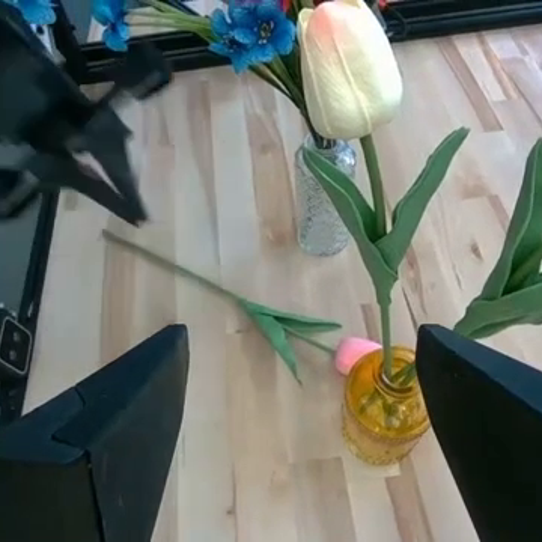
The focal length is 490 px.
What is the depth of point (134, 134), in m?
0.63
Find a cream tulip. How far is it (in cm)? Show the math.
Position in the image: (350, 66)
Edge pixels: (303, 75), (394, 62)
Apparent span = sqrt((394 - 303)^2 + (75 - 62)^2) = 92 px
Physical span: about 3.0 cm
Distance from the camera = focal length * physical span / apparent span = 490 * 3.0 / 92 = 16.0 cm
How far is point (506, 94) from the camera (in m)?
0.62
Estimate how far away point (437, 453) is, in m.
0.39
